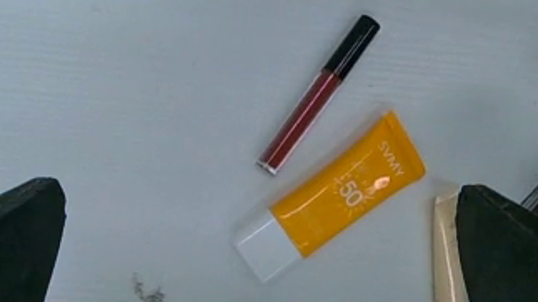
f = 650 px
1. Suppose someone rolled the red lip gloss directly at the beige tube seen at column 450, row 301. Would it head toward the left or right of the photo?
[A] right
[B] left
[A]
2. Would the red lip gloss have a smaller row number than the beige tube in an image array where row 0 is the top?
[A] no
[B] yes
[B]
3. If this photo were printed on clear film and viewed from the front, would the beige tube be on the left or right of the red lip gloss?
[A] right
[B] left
[A]
